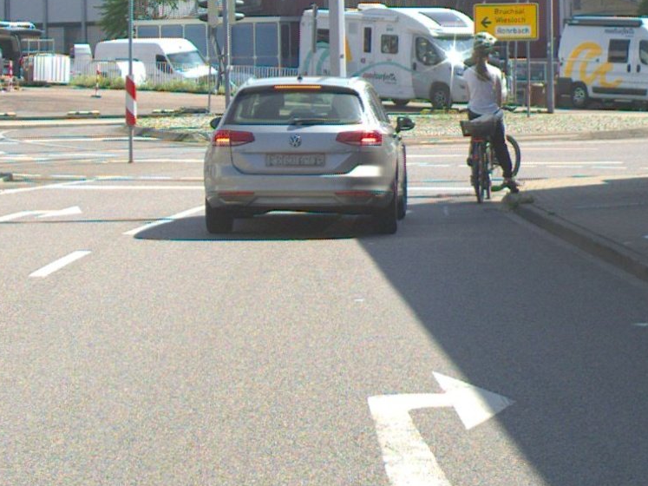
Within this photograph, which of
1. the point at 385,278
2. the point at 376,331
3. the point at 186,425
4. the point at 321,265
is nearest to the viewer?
the point at 186,425

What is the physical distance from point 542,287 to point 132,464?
9.57 m

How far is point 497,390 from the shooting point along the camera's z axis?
14378 mm

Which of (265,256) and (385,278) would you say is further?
(265,256)

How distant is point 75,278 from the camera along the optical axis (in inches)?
852

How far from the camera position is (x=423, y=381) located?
579 inches

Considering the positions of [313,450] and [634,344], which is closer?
[313,450]

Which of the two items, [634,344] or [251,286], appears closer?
[634,344]

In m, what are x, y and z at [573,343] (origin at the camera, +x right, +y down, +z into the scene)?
(1.41, 0.56, 16.82)

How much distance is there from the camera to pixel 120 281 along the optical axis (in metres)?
21.5

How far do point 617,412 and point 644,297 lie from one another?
6.78 m

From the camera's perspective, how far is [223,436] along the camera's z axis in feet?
41.2

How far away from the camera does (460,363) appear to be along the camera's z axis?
51.7 ft

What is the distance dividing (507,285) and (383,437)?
28.9 feet

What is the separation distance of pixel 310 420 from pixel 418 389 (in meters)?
1.52

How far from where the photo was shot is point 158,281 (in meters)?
21.5

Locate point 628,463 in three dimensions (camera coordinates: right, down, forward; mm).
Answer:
(1194, 859, 11754)

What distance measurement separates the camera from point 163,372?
15120mm

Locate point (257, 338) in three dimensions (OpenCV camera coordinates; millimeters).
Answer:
(-379, 542, 16926)

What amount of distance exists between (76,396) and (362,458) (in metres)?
2.58

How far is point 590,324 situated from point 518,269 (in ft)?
16.0

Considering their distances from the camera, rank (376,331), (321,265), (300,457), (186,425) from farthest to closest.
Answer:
(321,265) → (376,331) → (186,425) → (300,457)

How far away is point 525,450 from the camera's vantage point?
12063 millimetres
